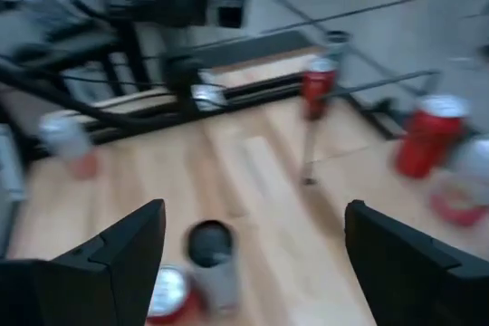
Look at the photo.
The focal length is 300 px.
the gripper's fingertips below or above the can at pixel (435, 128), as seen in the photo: Below.
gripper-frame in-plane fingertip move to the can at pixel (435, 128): 0.27m right / 0.04m down.
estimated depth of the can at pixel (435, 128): 0.40m.
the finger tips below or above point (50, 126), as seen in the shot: Below.
